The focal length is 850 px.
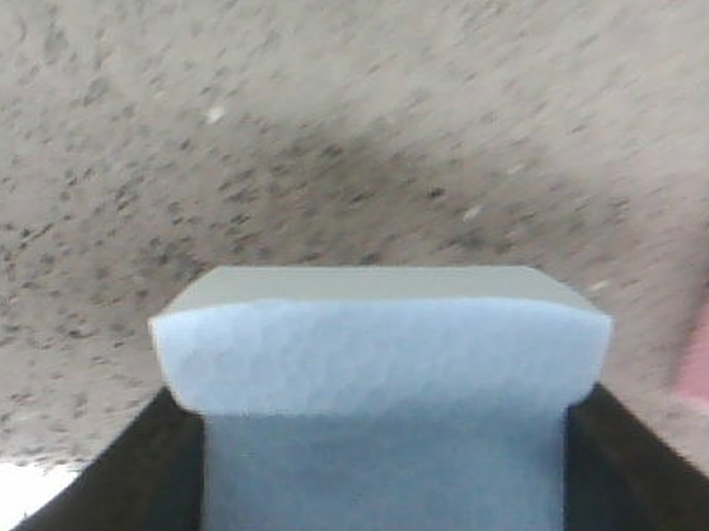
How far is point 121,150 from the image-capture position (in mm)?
223

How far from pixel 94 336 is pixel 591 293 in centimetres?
13.6

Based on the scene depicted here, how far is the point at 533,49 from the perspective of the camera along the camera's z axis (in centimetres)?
23.9

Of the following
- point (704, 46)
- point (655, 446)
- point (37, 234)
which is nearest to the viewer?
point (655, 446)

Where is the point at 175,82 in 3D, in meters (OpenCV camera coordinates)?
(-0.047, -0.048, 0.225)

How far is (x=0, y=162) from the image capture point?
0.219m

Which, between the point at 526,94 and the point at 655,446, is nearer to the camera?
the point at 655,446

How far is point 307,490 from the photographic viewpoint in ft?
0.347

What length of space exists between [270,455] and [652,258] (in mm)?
171

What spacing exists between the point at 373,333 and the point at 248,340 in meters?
0.015

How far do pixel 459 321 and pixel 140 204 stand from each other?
0.458 feet

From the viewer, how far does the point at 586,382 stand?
10.8 centimetres

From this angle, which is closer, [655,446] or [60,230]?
[655,446]

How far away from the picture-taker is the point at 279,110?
0.229 m

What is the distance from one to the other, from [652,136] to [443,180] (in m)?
0.063

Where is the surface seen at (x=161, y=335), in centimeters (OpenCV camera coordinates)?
(-2.3, 0.8, 10.3)

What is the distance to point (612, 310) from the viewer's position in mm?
243

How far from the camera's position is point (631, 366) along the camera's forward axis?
9.62 inches

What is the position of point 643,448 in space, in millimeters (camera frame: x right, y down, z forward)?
(33, 21, 96)

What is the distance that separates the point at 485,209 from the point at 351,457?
14.2 cm

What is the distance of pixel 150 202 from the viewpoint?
0.224 meters

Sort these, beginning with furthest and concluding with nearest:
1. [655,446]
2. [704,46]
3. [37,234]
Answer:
1. [704,46]
2. [37,234]
3. [655,446]
